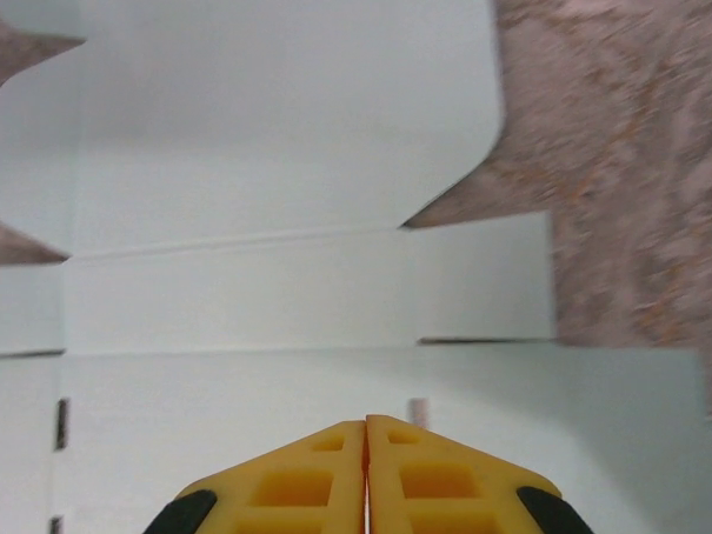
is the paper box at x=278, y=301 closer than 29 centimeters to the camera yes
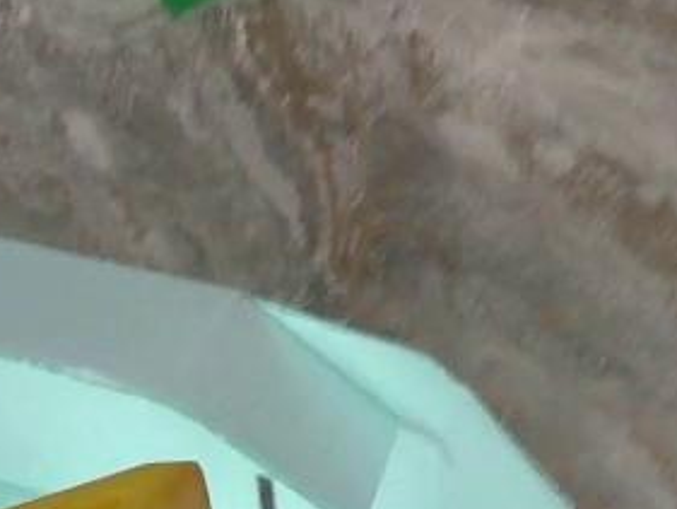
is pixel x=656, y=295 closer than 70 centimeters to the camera yes
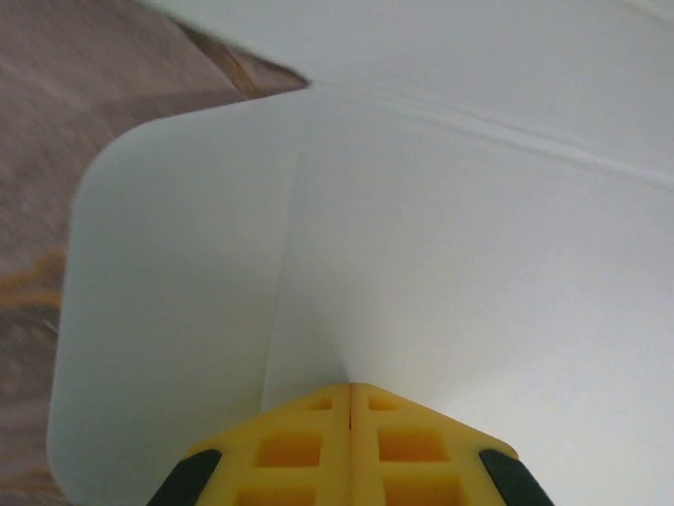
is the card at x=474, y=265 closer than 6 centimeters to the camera no
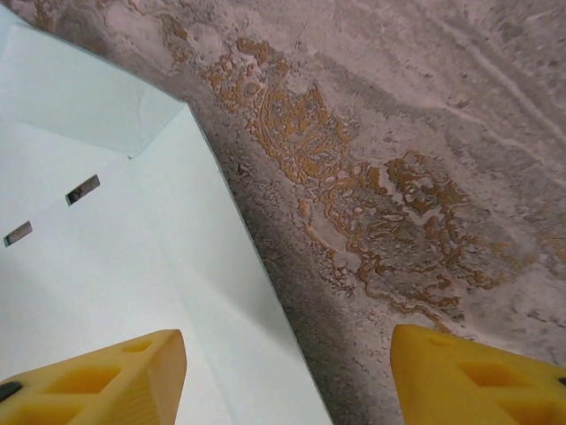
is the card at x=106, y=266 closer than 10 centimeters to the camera no
